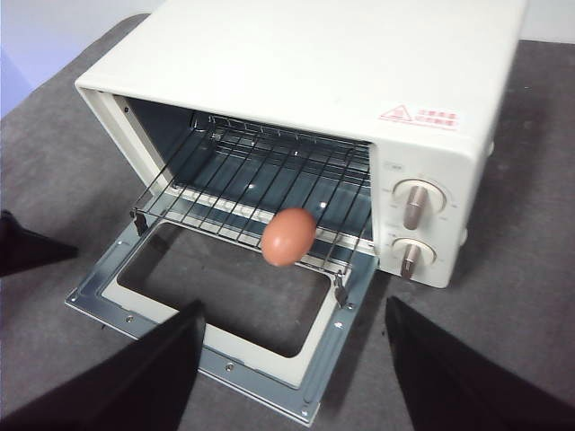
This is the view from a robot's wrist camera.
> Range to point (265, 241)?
0.365 m
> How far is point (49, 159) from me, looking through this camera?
0.658 m
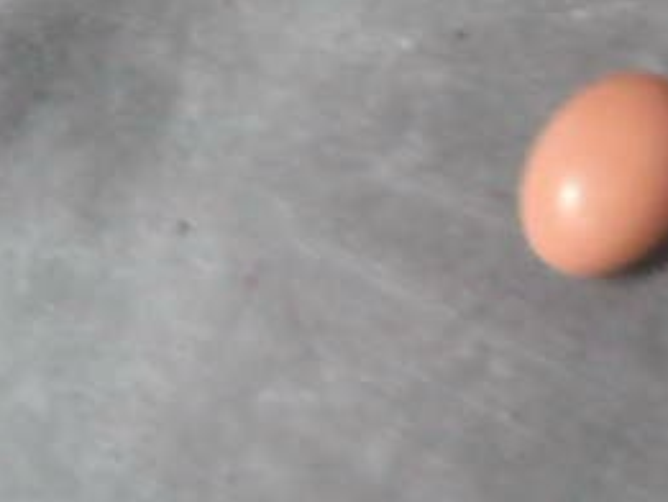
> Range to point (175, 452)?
0.386 m
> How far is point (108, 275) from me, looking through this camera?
0.439 m
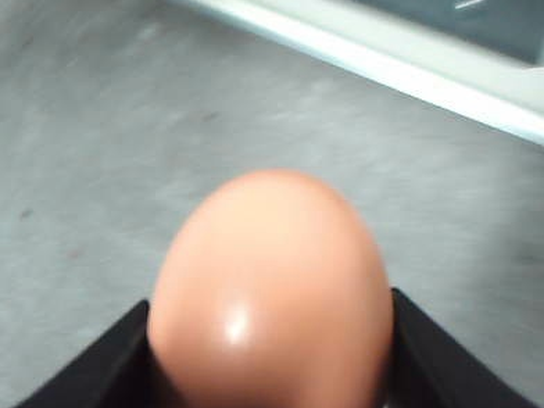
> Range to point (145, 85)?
0.393 m
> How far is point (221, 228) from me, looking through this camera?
0.103 m
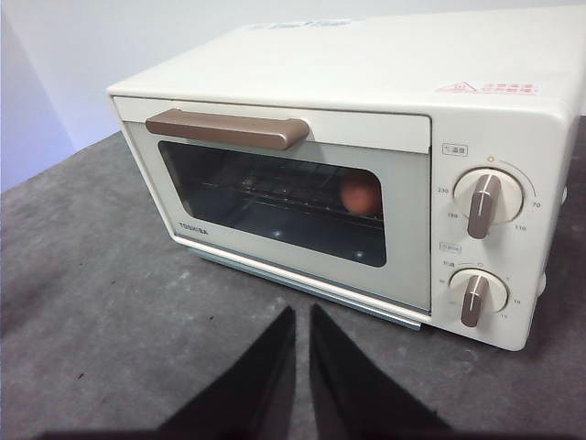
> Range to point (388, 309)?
0.337 m
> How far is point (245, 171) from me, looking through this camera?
0.509 m
